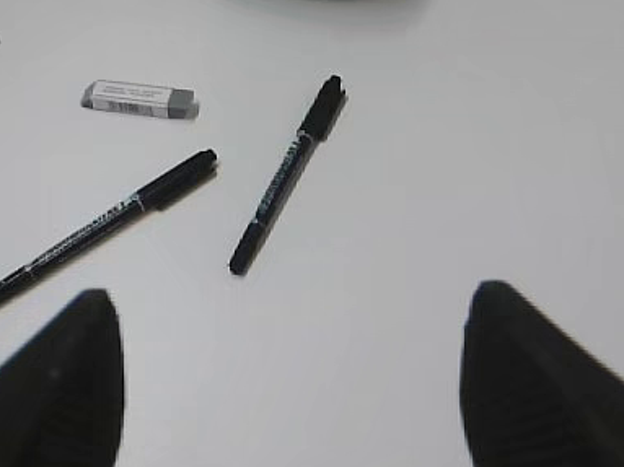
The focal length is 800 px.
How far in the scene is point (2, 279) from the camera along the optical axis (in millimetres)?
382

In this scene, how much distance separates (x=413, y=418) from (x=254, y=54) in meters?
0.239

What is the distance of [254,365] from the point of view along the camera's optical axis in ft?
1.202

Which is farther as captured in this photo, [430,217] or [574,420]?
[430,217]

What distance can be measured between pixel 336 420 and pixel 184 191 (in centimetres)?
14.5

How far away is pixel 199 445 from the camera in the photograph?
346mm

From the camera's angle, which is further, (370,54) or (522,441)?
(370,54)

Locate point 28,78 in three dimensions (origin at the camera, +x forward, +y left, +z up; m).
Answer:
(0.465, 0.167, 0.091)

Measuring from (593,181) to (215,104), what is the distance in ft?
0.694

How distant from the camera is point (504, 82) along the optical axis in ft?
1.526

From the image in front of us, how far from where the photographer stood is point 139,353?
0.369m

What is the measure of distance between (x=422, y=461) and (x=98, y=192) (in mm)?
211

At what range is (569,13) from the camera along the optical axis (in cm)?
49.9

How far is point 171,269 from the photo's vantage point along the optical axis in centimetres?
39.4

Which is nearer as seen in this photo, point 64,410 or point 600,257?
point 64,410

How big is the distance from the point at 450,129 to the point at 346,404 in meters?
0.172

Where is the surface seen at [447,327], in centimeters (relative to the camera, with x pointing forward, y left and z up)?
(37.7, -6.3, -4.4)

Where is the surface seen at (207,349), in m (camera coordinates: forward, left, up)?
(0.370, 0.048, -0.053)

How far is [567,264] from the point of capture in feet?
1.300

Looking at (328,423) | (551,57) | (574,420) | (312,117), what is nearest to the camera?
(574,420)

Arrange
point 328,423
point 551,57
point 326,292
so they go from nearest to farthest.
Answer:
point 328,423
point 326,292
point 551,57

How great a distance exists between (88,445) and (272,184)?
1.027 ft

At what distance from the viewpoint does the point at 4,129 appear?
44.3 centimetres
